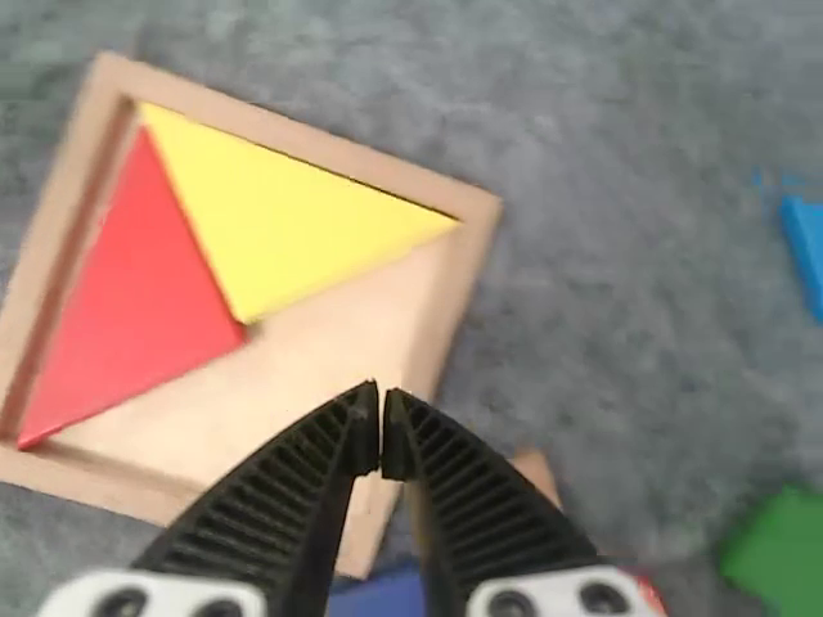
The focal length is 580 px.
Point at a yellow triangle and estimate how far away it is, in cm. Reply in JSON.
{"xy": [283, 211], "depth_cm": 16.6}
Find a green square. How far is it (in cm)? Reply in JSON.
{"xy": [777, 553], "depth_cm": 18.0}
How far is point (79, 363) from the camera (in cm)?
16.0
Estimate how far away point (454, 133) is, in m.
0.178
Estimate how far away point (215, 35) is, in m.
0.171
